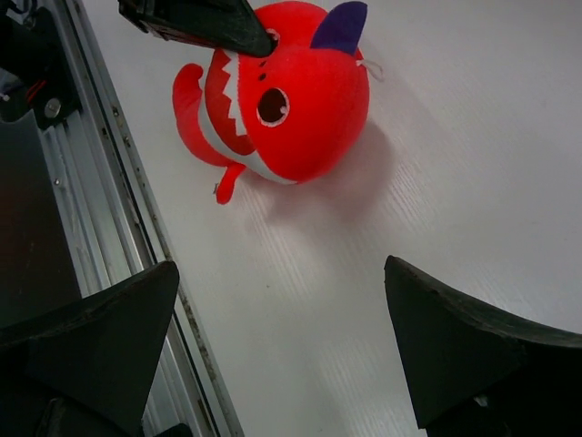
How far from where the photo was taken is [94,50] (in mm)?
478

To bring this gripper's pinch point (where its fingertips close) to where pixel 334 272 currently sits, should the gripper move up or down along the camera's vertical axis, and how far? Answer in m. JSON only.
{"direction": "down", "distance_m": 0.025}

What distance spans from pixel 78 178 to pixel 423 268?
1.351ft

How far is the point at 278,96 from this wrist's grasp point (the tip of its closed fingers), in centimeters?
11.8

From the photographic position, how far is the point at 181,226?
0.374 metres

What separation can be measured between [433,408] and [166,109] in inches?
15.90

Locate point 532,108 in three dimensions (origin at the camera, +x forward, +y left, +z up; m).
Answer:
(0.275, -0.185, 0.087)

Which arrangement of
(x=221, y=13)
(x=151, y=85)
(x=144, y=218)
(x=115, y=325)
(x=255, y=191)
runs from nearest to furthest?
(x=115, y=325)
(x=221, y=13)
(x=255, y=191)
(x=144, y=218)
(x=151, y=85)

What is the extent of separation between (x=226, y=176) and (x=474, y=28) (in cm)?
24.3

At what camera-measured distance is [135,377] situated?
10.9 centimetres

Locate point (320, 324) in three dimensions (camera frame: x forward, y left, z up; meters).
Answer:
(0.304, -0.023, -0.087)

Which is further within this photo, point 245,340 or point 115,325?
point 245,340

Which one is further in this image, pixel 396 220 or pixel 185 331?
pixel 185 331

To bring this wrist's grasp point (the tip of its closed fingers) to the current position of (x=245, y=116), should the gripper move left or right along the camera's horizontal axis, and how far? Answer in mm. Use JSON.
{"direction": "left", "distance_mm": 26}

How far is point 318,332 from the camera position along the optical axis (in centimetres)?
30.3

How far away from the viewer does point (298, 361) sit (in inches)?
12.01

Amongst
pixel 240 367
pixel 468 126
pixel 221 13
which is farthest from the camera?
pixel 240 367

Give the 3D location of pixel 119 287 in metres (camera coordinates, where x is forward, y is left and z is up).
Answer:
(0.110, 0.053, -0.020)

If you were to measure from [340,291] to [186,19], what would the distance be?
0.755 ft

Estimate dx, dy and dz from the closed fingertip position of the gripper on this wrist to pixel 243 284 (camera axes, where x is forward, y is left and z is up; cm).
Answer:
(18.7, 4.1, -4.0)

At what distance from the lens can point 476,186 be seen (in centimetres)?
27.9

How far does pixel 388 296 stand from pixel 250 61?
0.583 ft

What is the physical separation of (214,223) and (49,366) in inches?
11.50

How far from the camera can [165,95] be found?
41.6 centimetres

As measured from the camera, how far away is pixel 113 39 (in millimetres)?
467

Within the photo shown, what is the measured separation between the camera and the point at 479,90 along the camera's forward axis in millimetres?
291

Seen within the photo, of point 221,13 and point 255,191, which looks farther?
point 255,191
